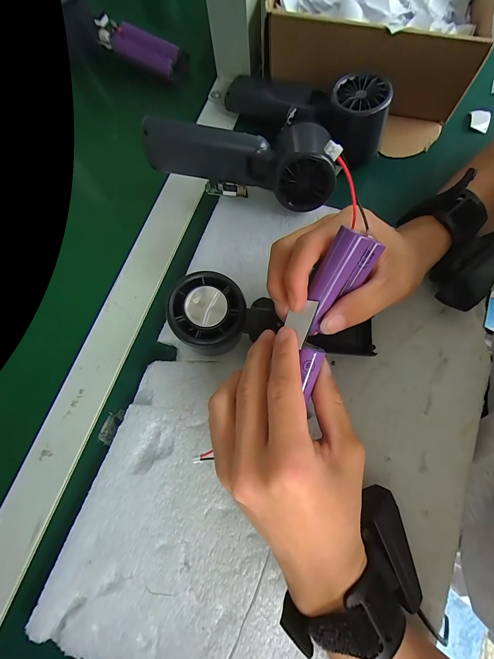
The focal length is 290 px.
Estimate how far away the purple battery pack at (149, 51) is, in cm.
31.3
